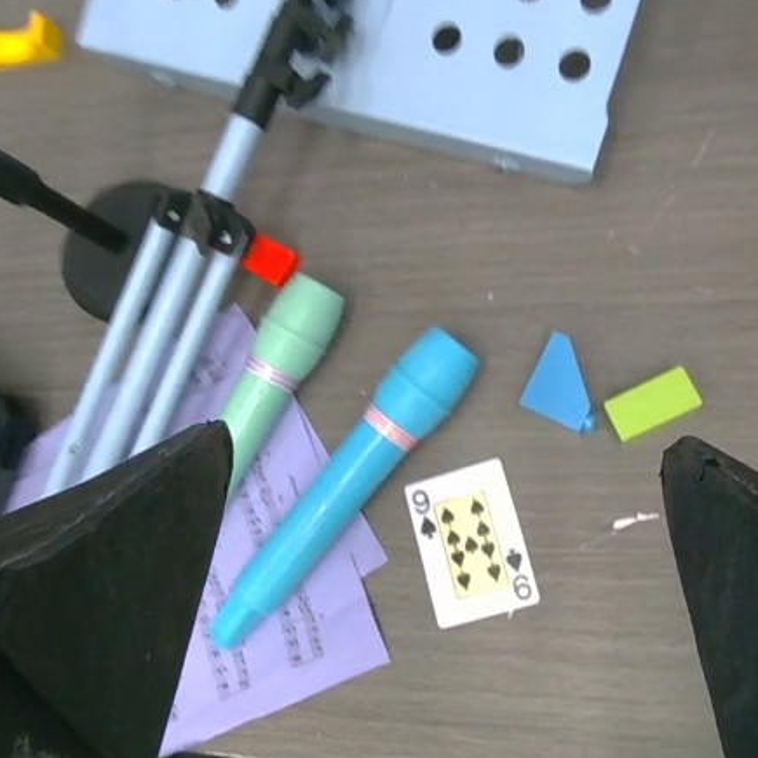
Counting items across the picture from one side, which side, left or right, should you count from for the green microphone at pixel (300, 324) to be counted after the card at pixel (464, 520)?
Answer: right
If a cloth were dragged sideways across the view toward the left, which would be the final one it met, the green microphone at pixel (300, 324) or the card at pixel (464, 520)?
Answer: the green microphone
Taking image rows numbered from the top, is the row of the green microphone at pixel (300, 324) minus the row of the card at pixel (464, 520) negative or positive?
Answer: negative
